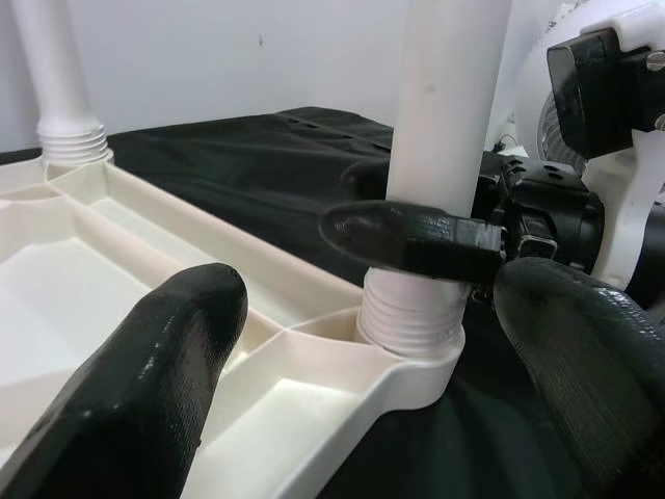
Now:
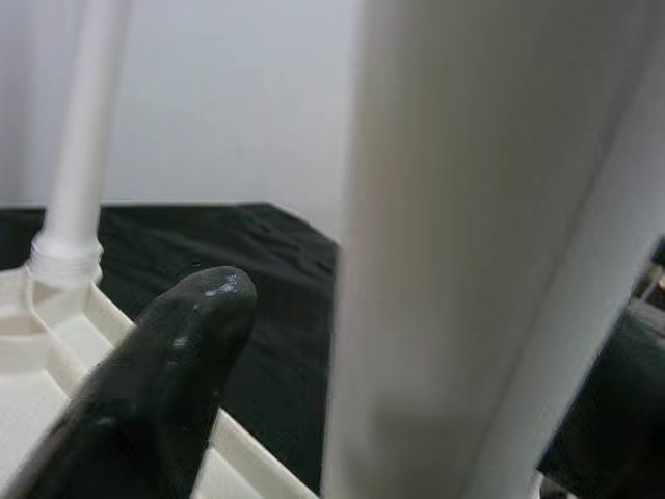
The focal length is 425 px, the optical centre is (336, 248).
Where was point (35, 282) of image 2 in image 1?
[49, 165]
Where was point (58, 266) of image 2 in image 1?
[66, 147]
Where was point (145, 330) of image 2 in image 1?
on the gripper
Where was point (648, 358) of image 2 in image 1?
on the gripper
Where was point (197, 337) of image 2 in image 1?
on the gripper
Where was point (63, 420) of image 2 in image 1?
on the gripper
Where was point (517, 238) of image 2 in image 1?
out of view
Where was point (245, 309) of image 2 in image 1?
on the gripper
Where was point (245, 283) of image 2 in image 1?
on the gripper
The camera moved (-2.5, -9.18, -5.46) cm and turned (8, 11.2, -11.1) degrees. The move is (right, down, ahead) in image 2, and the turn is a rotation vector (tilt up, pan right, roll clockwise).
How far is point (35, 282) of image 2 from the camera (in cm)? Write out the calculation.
Match in image 1: (49, 165)
Lens distortion: small
With the camera's turn undone = (49, 165) rotated by (-8, -11.2, 11.1) degrees = (-60, 147)
Parallax in y = 147 − 282 = -135 px
Pixels from centre = 147 − 248 = -101 px
Depth = (focal length × move down − pixels from centre × move ahead) ÷ parallax = (425 × (-9.18) − (-101) × (-5.46)) ÷ (-135) = (-3901.5 − 551.46) ÷ (-135) = -4452.96 ÷ (-135) = 33.0 cm
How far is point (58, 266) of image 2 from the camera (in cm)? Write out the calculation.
Match in image 1: (66, 147)
Lens distortion: small
With the camera's turn undone = (66, 147) rotated by (-8, -11.2, 11.1) degrees = (-32, 133)
Parallax in y = 133 − 266 = -133 px
Pixels from centre = 133 − 248 = -115 px
Depth = (focal length × move down − pixels from centre × move ahead) ÷ parallax = (425 × (-9.18) − (-115) × (-5.46)) ÷ (-133) = (-3901.5 − 627.9) ÷ (-133) = -4529.4 ÷ (-133) = 34.1 cm
